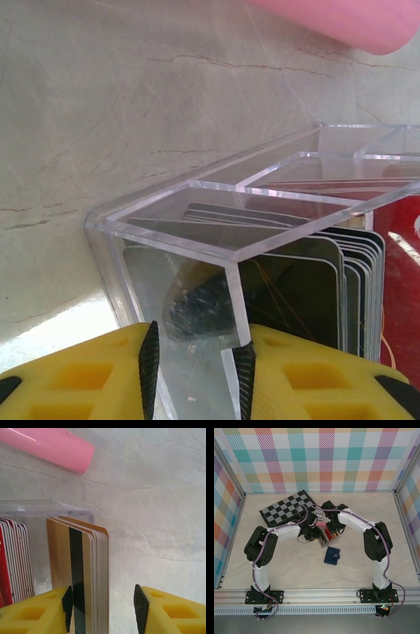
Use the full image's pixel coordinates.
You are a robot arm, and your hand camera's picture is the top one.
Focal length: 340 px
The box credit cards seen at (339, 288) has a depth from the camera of 3.2 in.
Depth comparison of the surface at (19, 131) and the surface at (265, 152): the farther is the surface at (265, 152).
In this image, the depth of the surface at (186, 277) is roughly 3.1 in.
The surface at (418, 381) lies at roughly 4.1 in from the camera.
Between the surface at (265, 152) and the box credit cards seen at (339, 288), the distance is 2.2 in.
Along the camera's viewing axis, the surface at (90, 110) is 3.4 in out.
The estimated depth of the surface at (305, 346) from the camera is 2.9 in.
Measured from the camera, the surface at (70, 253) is 3.7 in away.
